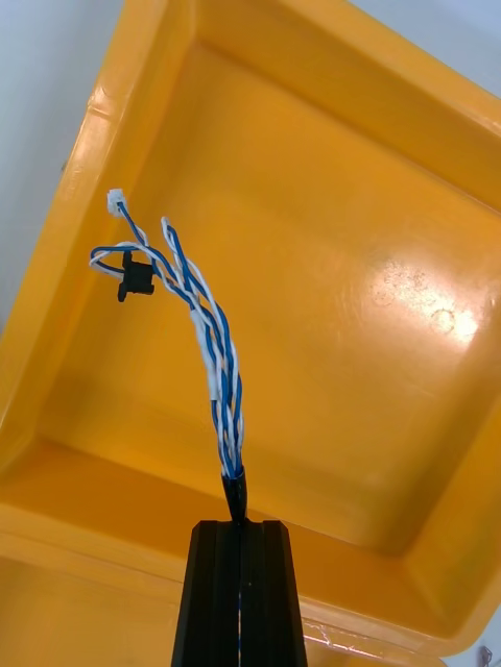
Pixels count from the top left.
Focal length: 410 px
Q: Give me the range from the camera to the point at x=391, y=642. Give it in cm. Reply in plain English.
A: From the viewpoint of this photo, the point at x=391, y=642 is 26.4 centimeters away.
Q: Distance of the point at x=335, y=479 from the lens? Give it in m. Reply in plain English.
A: The estimated depth of the point at x=335, y=479 from the camera is 0.306 meters.
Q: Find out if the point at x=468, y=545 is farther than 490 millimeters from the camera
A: no
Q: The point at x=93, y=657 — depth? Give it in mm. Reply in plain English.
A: Measured from the camera, the point at x=93, y=657 is 314 millimeters away.
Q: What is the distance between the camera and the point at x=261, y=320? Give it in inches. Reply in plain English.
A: In camera coordinates, the point at x=261, y=320 has a depth of 10.8 inches.
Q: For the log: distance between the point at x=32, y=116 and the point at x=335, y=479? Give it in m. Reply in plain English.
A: As the crow flies, the point at x=32, y=116 to the point at x=335, y=479 is 0.311 meters.
